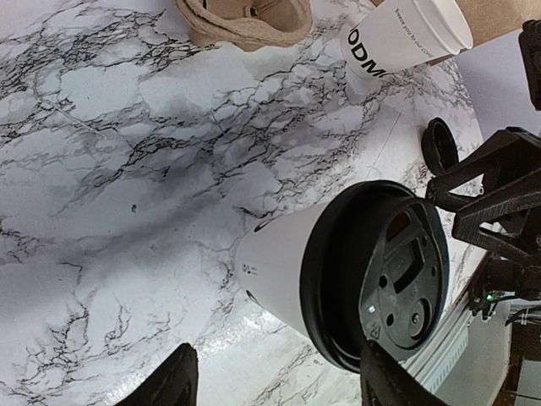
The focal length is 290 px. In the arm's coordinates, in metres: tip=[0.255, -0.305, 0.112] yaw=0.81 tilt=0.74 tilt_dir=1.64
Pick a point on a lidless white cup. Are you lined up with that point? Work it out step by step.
Lidless white cup: at (404, 34)
Going straight down, the gripper lands at: (198, 301)
Offset right in the picture ≈ 0.152 m
Offset up in the picture ≈ 0.219 m
Picture right, in the arm's axes = (cos(yaw), sin(yaw)) = (cos(0.81), sin(0.81)) = (0.689, 0.724)
Picture up, in the arm's axes = (-sin(yaw), cos(yaw)) = (-0.724, 0.689)
Move = offset right × picture right + offset up × picture up = 0.152 × (0.689, 0.724) + 0.219 × (-0.724, 0.689) = (-0.054, 0.261) m
Goal = tip + move = (0.255, -0.305) + (-0.054, 0.261) = (0.201, -0.044) m
Length of the move = √((-0.054)² + 0.261²) = 0.267 m
Lined up (within 0.02 m)? 0.267 ≥ 0.02, so no
